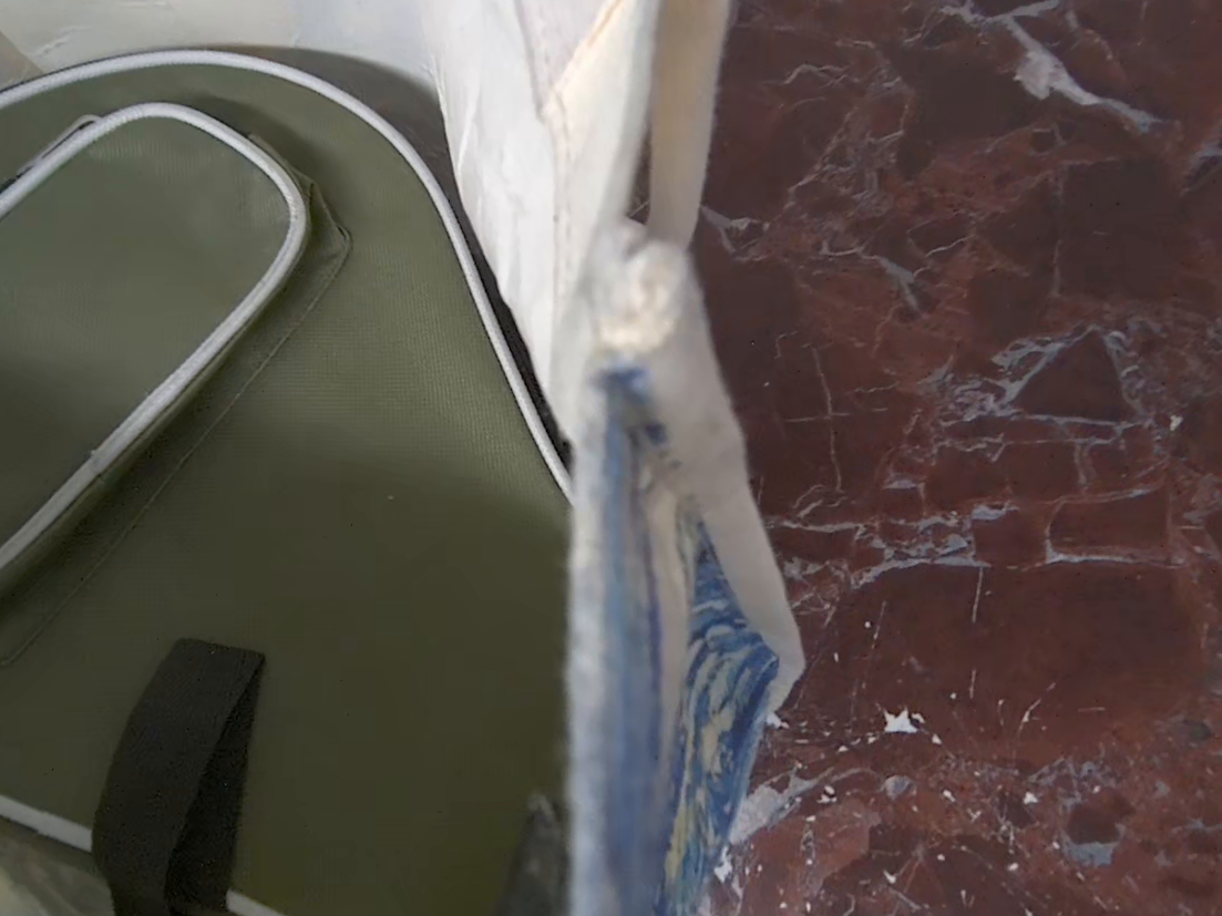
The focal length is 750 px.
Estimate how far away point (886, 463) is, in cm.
33.4
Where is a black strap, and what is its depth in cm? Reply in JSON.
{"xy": [171, 794], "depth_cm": 15.3}
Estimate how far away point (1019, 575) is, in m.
0.314
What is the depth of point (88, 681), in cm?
17.0
